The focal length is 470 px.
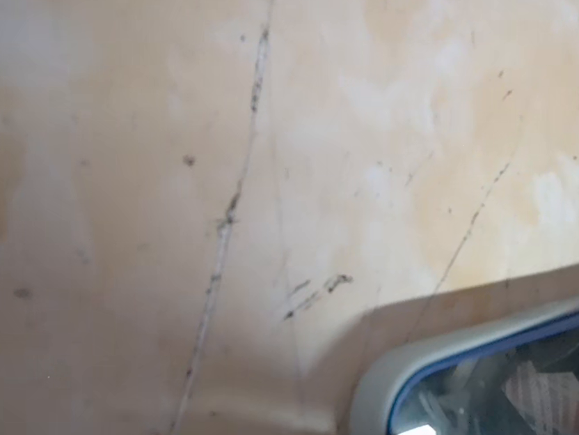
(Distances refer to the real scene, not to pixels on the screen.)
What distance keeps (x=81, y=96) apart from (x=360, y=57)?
0.05 metres

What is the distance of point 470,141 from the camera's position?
0.11 m

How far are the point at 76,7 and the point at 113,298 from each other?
0.04 m

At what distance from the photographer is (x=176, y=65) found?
8.6cm

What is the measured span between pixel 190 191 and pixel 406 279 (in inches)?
1.92

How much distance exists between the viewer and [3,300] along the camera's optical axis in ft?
0.25

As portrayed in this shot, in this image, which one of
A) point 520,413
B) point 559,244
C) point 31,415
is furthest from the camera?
point 559,244

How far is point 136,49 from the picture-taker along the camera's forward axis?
84 millimetres

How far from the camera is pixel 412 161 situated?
0.10 metres

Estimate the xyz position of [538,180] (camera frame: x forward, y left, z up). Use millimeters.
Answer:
(120, -70, 10)

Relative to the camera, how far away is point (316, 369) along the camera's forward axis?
0.10 metres

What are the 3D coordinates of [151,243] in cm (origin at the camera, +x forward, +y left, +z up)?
(8.4, 2.1, -0.4)

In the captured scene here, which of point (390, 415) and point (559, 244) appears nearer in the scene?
point (390, 415)

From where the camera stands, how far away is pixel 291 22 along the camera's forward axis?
9.3cm

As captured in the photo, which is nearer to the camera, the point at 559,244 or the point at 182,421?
the point at 182,421

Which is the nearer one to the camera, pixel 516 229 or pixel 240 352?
pixel 240 352

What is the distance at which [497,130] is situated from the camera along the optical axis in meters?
0.11

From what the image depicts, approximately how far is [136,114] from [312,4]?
0.04m

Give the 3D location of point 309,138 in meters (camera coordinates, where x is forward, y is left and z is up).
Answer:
(0.095, -0.005, 0.014)

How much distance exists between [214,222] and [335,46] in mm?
41

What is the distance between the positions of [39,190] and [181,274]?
0.076 feet

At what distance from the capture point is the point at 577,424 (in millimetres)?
107

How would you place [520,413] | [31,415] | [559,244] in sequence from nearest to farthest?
[31,415]
[520,413]
[559,244]
